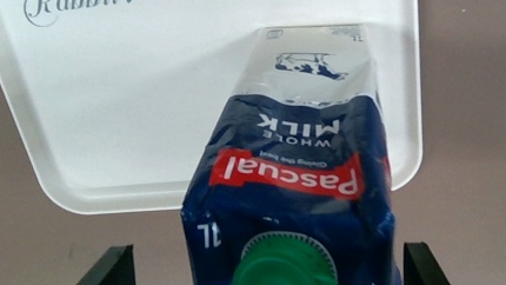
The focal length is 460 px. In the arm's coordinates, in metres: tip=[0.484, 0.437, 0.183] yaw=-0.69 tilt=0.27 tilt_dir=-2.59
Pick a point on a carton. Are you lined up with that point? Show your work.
Carton: pixel (291, 191)
Spot straight below the gripper: (269, 251)
Gap right in the image ≈ 0.007 m
Gap up in the image ≈ 0.026 m
Image right, in the arm's axes = (cos(yaw), sin(yaw)) = (cos(-0.69), sin(-0.69)) = (0.771, -0.637)
Image up, in the arm's axes = (-sin(yaw), cos(yaw)) = (0.637, 0.771)
Move = gap right × image right + gap up × image up = 0.007 × (0.771, -0.637) + 0.026 × (0.637, 0.771) = (0.022, 0.016) m
New position = tip + move = (0.484, 0.437) + (0.022, 0.016) = (0.506, 0.453) m
Distance to move = √(0.022² + 0.016²) = 0.027 m
Lined up (within 0.02 m)? 0.027 ≥ 0.02, so no
